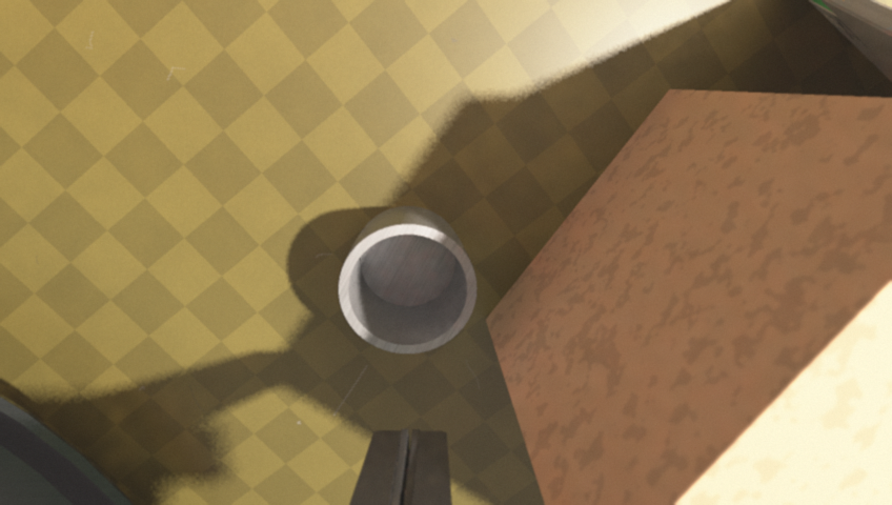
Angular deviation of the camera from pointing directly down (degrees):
17
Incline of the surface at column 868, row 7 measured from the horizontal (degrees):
90
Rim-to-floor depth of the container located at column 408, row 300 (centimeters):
2.3
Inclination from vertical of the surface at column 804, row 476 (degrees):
90
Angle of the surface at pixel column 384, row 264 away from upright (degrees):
90
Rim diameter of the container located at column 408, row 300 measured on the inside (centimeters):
2.8
